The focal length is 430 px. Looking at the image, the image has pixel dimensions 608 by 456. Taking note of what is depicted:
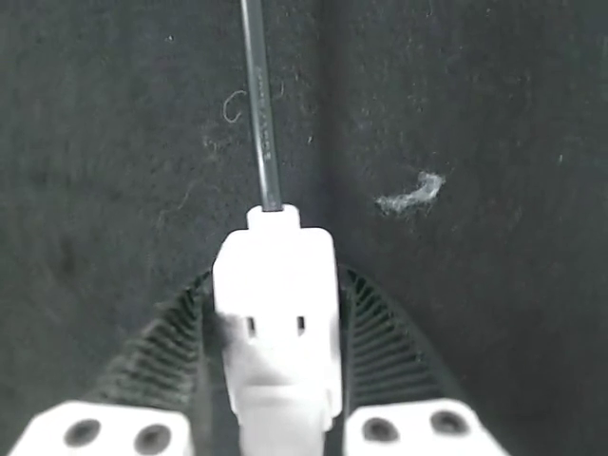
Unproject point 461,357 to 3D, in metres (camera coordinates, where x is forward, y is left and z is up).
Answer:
(0.139, -0.052, -0.043)

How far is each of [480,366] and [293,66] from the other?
0.368 ft

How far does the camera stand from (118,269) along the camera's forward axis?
0.408 ft

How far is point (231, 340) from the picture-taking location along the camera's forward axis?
10.8cm

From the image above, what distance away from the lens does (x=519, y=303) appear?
0.463ft

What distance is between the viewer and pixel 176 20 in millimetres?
125

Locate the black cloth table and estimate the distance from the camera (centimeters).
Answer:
(494, 114), 14.1 centimeters

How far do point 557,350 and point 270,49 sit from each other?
13.3cm

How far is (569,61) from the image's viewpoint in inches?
5.65

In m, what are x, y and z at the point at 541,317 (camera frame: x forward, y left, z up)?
(0.142, -0.079, -0.031)

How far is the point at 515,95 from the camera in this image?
0.14 meters

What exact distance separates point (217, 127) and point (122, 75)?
0.100 feet

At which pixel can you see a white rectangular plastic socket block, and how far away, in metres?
(276, 328), 0.107 metres

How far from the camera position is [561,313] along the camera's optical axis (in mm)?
142

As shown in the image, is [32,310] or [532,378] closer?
[32,310]

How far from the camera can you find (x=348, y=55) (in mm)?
135

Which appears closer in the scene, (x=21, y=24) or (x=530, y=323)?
(x=21, y=24)

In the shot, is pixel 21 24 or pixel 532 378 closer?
pixel 21 24

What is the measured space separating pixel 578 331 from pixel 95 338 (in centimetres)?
15.1
